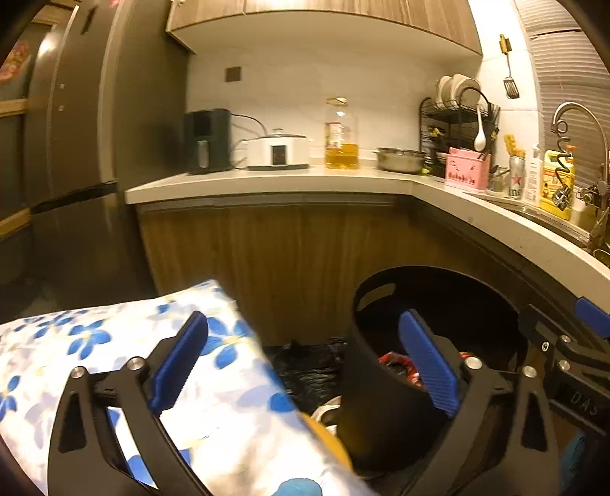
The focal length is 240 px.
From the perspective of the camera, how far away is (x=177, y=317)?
33.0cm

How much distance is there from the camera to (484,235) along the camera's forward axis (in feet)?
1.271

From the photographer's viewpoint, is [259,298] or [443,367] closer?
[443,367]

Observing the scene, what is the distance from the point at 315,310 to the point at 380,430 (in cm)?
69.8

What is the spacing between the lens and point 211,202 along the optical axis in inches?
28.00

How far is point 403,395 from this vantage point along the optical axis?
0.151 m

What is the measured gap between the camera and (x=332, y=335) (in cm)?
95.5

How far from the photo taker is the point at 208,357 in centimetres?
26.4

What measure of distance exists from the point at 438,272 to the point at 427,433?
0.754 feet

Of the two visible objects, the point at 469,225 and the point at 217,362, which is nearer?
the point at 217,362

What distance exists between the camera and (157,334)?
0.286 metres

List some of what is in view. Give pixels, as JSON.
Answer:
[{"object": "fridge", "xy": [76, 153]}]

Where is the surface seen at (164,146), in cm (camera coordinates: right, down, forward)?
(-65.2, -48.4, 89.2)

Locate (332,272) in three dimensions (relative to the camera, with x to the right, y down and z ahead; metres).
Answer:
(0.103, 0.081, 0.826)

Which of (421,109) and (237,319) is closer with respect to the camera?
(237,319)

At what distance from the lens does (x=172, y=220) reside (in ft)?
2.383

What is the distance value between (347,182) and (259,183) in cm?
26.6

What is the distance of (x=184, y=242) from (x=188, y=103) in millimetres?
865
